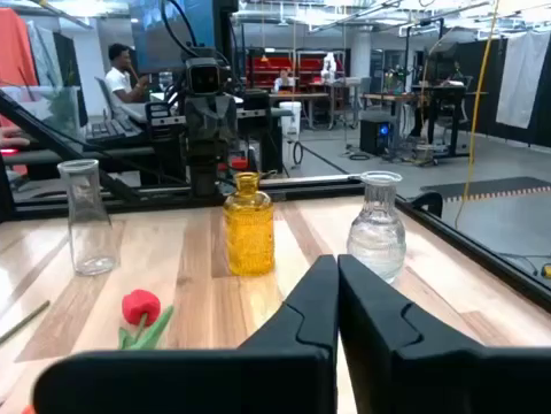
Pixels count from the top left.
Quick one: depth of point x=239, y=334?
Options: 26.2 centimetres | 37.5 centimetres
37.5 centimetres
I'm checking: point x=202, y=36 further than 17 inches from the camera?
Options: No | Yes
Yes
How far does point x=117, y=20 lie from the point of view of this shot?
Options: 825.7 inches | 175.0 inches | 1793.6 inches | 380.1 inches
175.0 inches
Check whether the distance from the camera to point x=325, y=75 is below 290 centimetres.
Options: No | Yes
No
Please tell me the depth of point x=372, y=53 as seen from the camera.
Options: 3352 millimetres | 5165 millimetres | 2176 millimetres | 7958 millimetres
5165 millimetres
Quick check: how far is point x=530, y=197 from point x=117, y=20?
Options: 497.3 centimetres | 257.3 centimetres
497.3 centimetres
